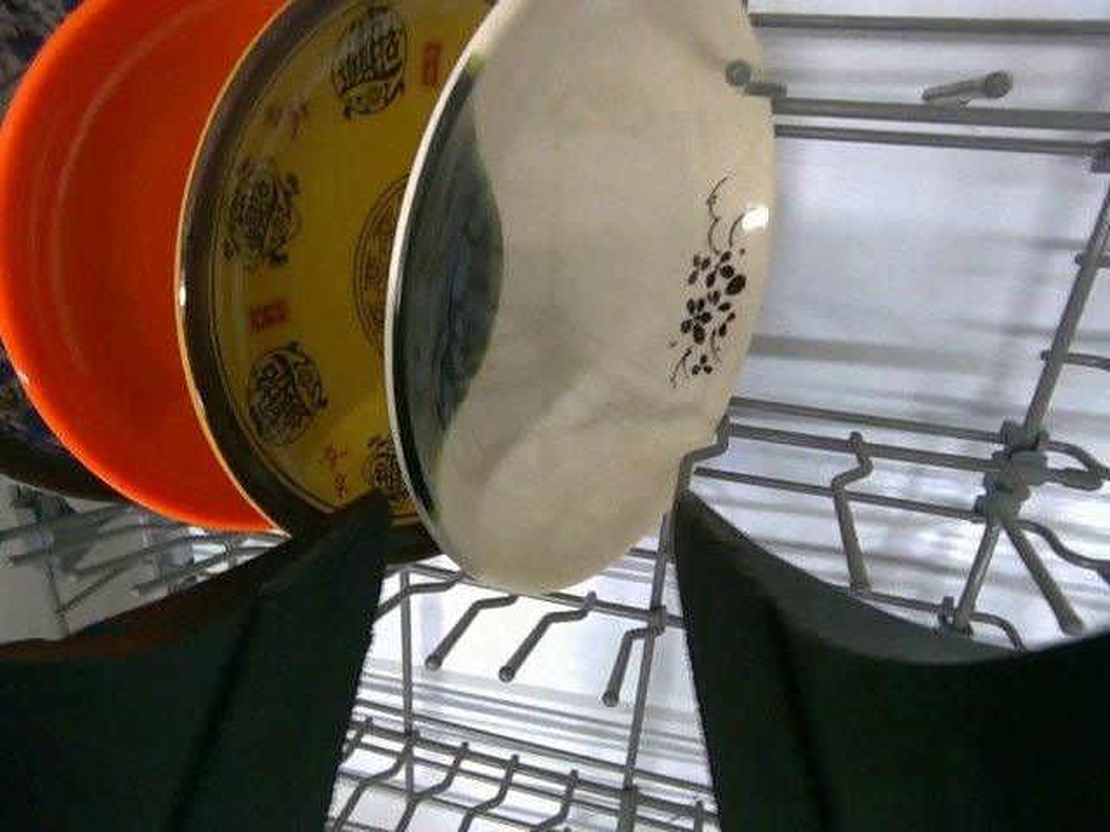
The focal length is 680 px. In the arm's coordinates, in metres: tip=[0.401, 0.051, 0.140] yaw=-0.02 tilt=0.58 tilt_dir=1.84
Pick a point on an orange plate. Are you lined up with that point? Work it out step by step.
Orange plate: at (106, 120)
Spot straight below the gripper: (546, 462)
Gap right in the picture: about -0.088 m
Gap up in the picture: about 0.078 m
Picture right, in the arm's axes = (cos(yaw), sin(yaw)) = (cos(-0.02), sin(-0.02)) = (1.000, -0.020)
Picture up, in the arm's axes = (-sin(yaw), cos(yaw)) = (0.020, 1.000)
Move = gap right * picture right + gap up * picture up = -0.088 * (1.000, -0.020) + 0.078 * (0.020, 1.000) = (-0.086, 0.080) m
Target = tip + move = (0.401, 0.051) + (-0.086, 0.080) = (0.315, 0.131) m
Distance to move = sqrt((-0.086)^2 + 0.080^2) = 0.117 m
Lined up (within 0.02 m)? 0.117 >= 0.02, so no
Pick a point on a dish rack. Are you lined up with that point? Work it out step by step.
Dish rack: at (510, 711)
Spot straight below the gripper: (546, 462)
Gap right in the picture: about -0.042 m
Gap up in the picture: about -0.186 m
Picture right, in the arm's axes = (cos(yaw), sin(yaw)) = (cos(-0.02), sin(-0.02)) = (1.000, -0.020)
Picture up, in the arm's axes = (-sin(yaw), cos(yaw)) = (0.020, 1.000)
Move = gap right * picture right + gap up * picture up = -0.042 * (1.000, -0.020) + (-0.186) * (0.020, 1.000) = (-0.046, -0.185) m
Target = tip + move = (0.401, 0.051) + (-0.046, -0.185) = (0.355, -0.134) m
Distance to move = sqrt((-0.046)^2 + (-0.185)^2) = 0.191 m
Lined up (within 0.02 m)? 0.191 >= 0.02, so no
